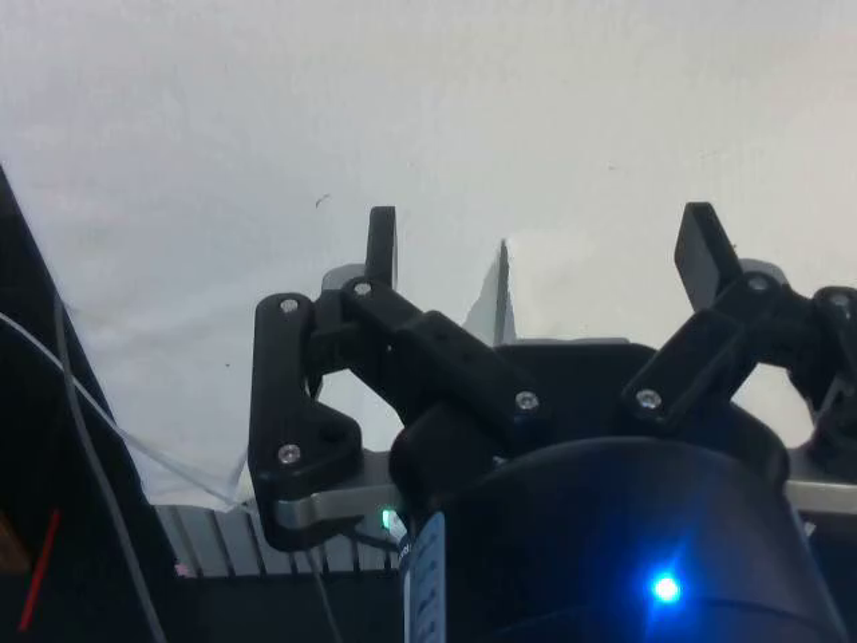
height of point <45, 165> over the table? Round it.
about 0.00m
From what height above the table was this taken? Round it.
about 0.53m
